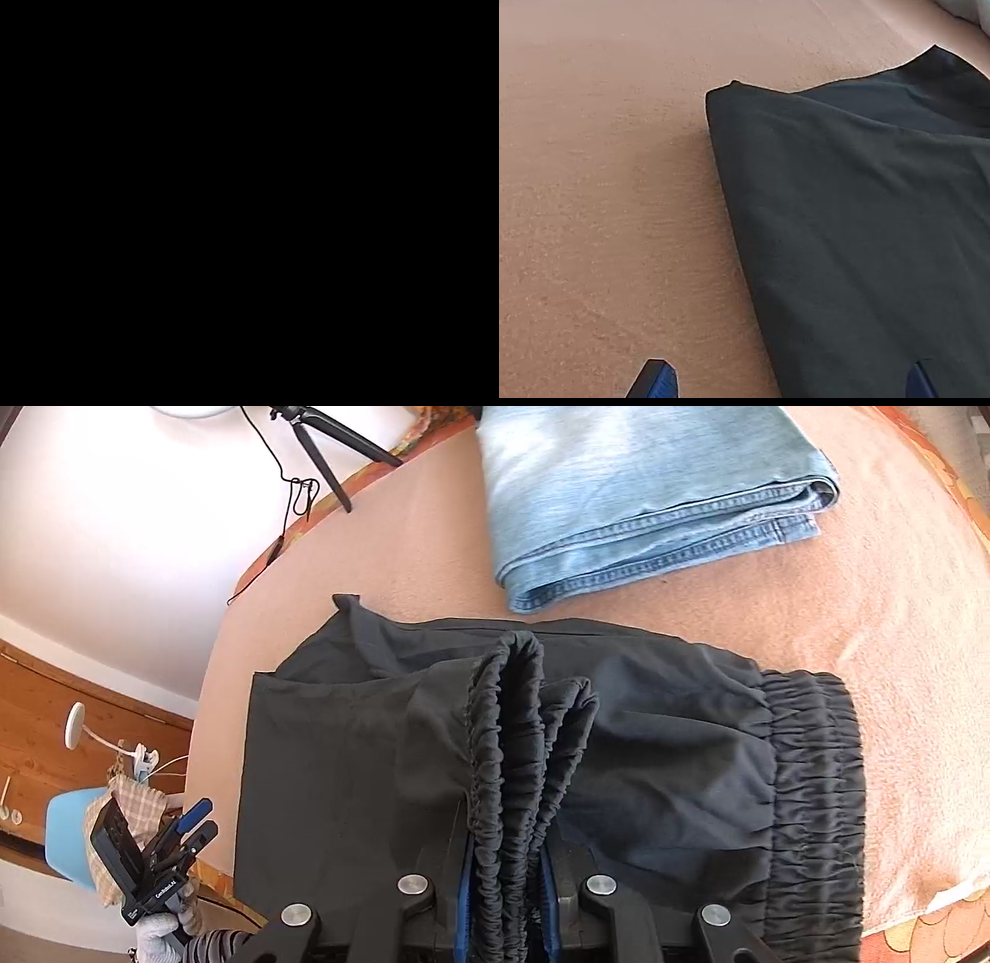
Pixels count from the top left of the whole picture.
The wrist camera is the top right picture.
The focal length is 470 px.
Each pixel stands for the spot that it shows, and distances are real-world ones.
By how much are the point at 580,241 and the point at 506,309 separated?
1.74 inches

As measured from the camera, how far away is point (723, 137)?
22.3 cm

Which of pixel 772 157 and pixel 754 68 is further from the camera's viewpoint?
pixel 754 68

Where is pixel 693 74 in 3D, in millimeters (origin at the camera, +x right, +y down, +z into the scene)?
(-34, -82, 300)

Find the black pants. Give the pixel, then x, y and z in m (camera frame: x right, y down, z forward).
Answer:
[963, 229], at (0.099, 0.012, 0.198)

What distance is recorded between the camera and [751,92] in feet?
0.78

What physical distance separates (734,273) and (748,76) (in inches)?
6.17

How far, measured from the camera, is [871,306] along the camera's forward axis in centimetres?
16.9

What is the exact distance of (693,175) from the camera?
23.0 cm

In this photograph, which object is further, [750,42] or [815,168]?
[750,42]

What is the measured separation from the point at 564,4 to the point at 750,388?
14.54 inches

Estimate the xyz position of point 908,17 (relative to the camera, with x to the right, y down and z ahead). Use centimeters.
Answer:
(15.8, -18.6, 42.7)

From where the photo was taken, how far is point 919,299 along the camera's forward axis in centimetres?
17.2

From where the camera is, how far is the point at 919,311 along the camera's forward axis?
0.553 feet

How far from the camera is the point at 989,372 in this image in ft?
0.50

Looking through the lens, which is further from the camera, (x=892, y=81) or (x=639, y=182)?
(x=892, y=81)

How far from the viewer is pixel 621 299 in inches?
6.99

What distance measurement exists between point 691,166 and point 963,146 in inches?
5.62
